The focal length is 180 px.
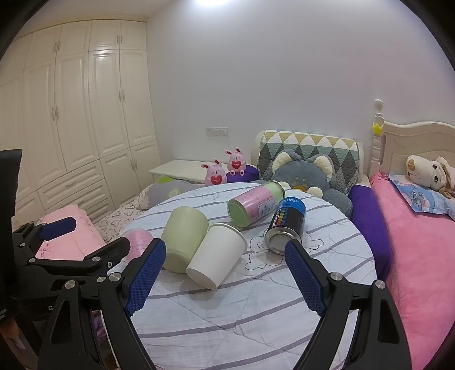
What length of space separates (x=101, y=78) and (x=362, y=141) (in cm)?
236.5

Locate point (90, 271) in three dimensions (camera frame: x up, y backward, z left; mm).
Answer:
(-52, -85, 91)

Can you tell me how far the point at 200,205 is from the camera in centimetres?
46.9

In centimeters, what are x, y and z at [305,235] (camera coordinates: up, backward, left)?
(-8.2, -31.8, -16.4)

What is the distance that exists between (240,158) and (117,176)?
1426mm

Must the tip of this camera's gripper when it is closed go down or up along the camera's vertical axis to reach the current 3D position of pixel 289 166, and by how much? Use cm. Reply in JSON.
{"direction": "up", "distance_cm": 19.1}

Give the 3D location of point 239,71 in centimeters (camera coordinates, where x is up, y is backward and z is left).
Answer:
(94.0, -110.3, -11.9)

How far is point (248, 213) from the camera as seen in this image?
342 millimetres

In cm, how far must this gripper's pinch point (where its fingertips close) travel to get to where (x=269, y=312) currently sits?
14.7

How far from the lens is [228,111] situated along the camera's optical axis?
132.0cm

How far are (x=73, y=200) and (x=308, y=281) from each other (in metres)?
1.953

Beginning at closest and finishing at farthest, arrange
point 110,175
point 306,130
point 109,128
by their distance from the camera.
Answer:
1. point 306,130
2. point 109,128
3. point 110,175

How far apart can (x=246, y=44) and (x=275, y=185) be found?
4.083 feet

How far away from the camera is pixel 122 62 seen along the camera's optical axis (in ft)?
4.241

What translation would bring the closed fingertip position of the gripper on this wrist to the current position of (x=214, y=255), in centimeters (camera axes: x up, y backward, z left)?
(-4.9, -11.0, 1.5)

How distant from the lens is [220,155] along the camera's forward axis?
1.569m

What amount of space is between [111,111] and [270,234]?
1.943 m

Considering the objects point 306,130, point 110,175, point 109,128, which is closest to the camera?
point 306,130

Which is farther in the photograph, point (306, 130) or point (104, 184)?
point (104, 184)

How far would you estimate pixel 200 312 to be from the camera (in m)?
0.200

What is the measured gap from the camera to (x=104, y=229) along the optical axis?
1.098 metres

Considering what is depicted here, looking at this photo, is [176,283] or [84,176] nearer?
[176,283]

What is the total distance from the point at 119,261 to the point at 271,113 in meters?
1.282

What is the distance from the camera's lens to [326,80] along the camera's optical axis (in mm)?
806

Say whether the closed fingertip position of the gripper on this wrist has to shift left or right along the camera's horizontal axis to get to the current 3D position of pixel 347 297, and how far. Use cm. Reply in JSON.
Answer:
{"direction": "right", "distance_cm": 5.6}

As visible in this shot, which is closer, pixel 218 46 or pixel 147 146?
pixel 218 46

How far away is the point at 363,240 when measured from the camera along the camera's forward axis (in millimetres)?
273
